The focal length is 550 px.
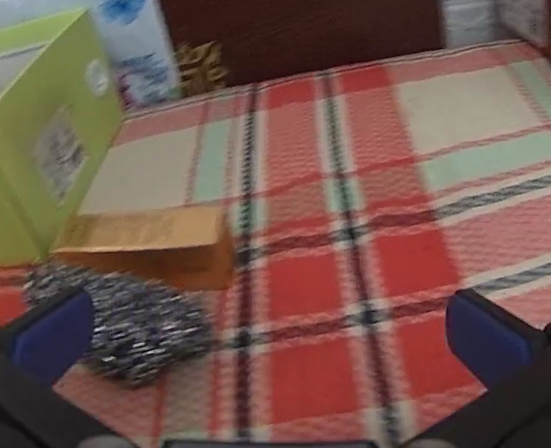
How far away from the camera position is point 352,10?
37.5cm

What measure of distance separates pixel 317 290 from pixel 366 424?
0.068 metres

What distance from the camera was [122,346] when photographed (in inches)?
7.74

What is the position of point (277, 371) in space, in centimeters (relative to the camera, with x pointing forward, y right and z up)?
(20.6, 0.1, -5.6)

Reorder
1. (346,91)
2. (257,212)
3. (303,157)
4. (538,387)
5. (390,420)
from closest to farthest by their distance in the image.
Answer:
(538,387) → (390,420) → (257,212) → (303,157) → (346,91)

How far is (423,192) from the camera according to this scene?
0.262 meters

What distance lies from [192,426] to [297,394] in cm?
4.0

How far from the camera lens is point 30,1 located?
0.357 metres

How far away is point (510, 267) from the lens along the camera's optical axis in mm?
217

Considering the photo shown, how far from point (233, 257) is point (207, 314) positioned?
41 millimetres

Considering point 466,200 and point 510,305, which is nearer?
point 510,305

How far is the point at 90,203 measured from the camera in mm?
313

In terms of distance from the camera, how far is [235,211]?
0.932 feet

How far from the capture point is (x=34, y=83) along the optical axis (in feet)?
0.894

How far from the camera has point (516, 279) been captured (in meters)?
0.211

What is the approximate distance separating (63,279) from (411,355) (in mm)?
136

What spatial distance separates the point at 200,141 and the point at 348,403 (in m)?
0.202

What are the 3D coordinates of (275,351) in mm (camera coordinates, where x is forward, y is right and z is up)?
(213, 0, -50)

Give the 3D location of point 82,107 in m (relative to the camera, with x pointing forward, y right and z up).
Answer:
(0.327, -0.122, 0.071)

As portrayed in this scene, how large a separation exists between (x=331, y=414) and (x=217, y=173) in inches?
6.51

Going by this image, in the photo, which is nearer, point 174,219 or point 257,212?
point 174,219

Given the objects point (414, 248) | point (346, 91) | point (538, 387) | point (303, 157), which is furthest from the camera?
point (346, 91)
